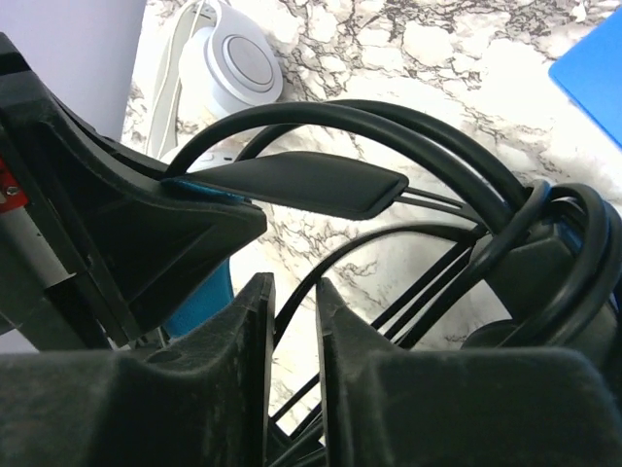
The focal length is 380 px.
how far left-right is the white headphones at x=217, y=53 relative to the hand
left: 6 centimeters
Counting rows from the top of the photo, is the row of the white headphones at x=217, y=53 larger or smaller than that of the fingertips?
smaller
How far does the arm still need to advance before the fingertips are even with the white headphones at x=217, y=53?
20 centimeters
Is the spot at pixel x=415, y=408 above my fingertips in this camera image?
no
